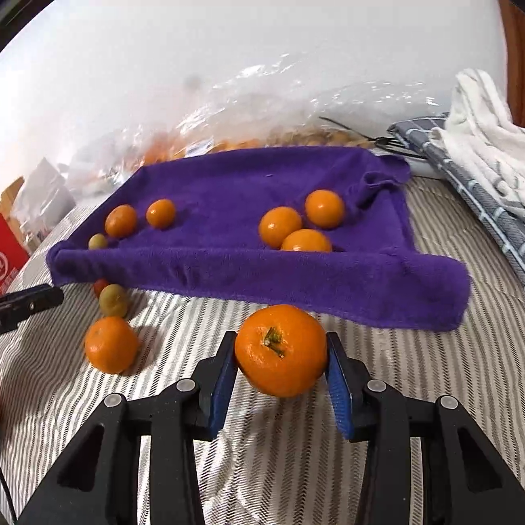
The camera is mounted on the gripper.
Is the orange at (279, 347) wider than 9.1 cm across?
no
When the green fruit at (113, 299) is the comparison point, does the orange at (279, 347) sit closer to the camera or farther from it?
closer
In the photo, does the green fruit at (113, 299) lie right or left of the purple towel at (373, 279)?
left
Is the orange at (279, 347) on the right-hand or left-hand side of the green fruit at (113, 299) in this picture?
right
